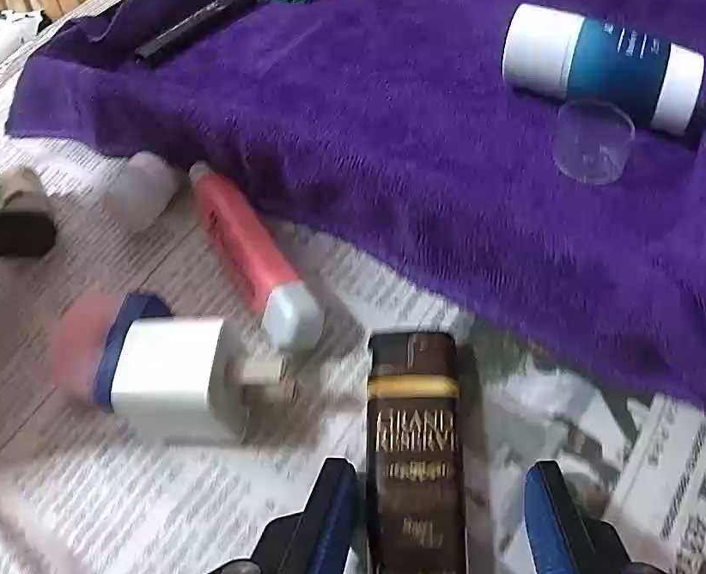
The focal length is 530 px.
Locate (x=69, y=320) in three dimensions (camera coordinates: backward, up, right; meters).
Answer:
(-0.151, -0.008, -0.090)

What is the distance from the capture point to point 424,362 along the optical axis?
5.04 inches

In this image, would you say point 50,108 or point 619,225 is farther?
point 50,108

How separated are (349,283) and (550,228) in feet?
0.22

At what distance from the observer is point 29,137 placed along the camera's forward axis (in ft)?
0.85

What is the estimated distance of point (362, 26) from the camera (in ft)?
0.82

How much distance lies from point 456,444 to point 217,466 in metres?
0.06

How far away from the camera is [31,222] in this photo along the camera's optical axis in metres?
0.18

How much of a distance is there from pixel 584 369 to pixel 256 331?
9.4cm

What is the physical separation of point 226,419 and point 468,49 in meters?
0.19

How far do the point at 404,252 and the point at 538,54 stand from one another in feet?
0.33

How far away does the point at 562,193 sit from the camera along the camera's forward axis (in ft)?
0.54

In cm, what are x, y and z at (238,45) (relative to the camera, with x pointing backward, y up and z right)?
(-25.8, 12.8, -6.5)

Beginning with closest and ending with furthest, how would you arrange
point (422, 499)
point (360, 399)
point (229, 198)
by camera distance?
1. point (422, 499)
2. point (360, 399)
3. point (229, 198)

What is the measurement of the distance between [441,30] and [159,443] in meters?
0.22

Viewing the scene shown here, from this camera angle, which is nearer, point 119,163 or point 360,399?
point 360,399

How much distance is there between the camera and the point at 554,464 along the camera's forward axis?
10.5cm

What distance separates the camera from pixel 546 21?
175 mm

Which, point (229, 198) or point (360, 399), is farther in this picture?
point (229, 198)

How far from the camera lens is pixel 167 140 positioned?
18.8 centimetres

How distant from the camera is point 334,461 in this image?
11.5 cm

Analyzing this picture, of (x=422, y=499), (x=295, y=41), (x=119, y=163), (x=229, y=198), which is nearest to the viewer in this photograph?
(x=422, y=499)

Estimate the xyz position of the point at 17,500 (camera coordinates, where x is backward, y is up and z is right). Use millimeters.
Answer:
(-130, -60, -107)
